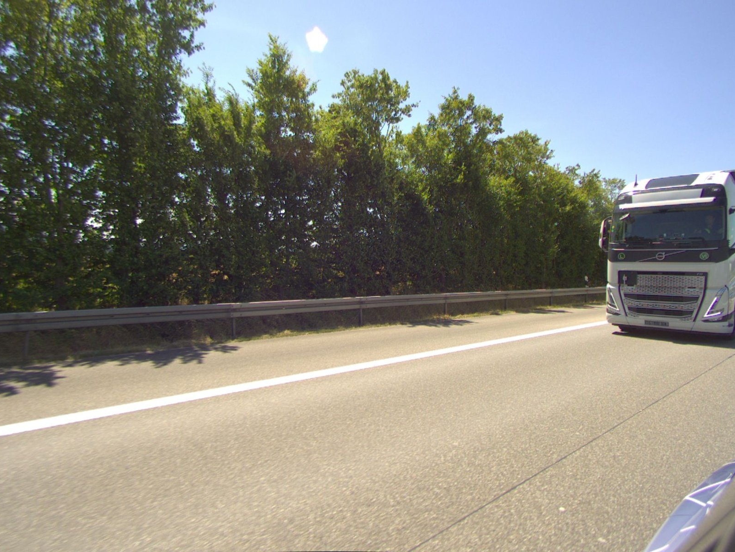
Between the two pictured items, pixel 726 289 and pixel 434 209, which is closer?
pixel 726 289

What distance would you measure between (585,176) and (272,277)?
24.8 metres

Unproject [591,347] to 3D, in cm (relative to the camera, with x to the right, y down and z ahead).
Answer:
(435, 135, 926)

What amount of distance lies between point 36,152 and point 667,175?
1487cm

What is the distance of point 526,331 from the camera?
1157 cm

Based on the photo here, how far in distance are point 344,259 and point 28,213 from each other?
9012mm

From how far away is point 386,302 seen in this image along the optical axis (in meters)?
13.5

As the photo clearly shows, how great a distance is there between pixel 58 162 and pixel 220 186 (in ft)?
12.9

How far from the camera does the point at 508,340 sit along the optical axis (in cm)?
1001

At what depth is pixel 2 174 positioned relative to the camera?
9.10m

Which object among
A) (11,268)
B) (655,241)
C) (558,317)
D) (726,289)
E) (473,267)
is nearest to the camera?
(11,268)

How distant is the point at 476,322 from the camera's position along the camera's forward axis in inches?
528

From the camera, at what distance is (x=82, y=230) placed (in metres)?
12.4

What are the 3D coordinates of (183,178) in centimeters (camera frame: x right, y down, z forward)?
(-531, -271, 1278)

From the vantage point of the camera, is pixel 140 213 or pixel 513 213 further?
pixel 513 213

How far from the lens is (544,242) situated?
2687 cm

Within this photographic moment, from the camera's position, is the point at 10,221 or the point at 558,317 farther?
the point at 558,317

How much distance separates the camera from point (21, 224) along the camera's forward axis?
10.7 m

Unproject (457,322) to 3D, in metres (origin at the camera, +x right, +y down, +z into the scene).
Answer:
(2.55, 1.28, 13.28)

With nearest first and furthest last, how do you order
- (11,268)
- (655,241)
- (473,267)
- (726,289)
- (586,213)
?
(11,268)
(726,289)
(655,241)
(473,267)
(586,213)

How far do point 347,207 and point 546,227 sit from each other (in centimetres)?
1545

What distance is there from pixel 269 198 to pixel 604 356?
10.1m

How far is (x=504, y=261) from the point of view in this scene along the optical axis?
77.6 ft
